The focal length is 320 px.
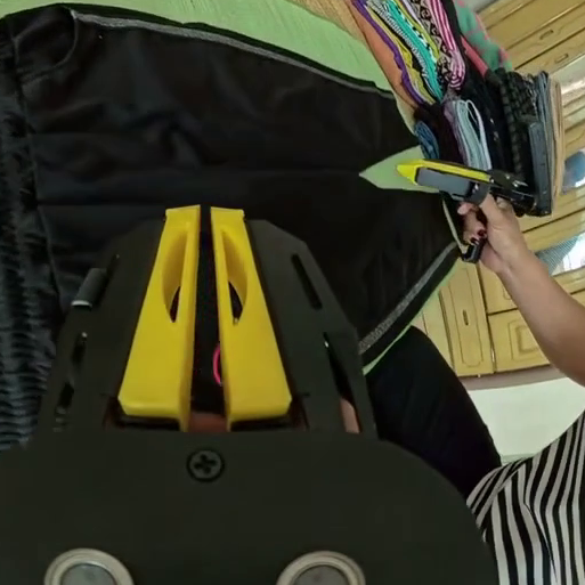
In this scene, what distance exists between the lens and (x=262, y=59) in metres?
0.411

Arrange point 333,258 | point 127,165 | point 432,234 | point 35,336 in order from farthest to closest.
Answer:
point 432,234 > point 333,258 > point 127,165 > point 35,336

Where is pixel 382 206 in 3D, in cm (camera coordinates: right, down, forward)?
(15.9, -13.9, 54.0)

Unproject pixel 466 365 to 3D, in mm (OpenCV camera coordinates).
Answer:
(1128, 497, 1967)

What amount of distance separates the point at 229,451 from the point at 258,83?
46.0 cm

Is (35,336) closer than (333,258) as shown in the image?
Yes

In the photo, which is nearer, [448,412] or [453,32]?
[448,412]

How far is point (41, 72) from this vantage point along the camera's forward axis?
166 millimetres

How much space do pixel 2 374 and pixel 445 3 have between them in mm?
1294

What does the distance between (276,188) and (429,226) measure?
50.4 cm

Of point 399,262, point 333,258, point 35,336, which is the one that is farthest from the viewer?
point 399,262

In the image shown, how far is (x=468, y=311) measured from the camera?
1.850 metres

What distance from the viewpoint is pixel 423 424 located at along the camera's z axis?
47.2 centimetres

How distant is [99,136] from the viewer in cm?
20.6

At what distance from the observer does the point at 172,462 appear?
5.2 centimetres

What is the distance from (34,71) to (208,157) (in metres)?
0.187

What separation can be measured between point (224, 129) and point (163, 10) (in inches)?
8.13

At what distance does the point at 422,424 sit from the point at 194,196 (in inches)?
17.97

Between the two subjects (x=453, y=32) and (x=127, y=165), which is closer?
(x=127, y=165)

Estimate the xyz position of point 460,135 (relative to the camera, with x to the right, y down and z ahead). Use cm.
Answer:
(52.8, -42.7, 84.2)

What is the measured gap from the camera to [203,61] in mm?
315

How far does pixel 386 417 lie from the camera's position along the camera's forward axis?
1.564 feet

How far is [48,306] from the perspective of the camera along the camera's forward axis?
167 mm
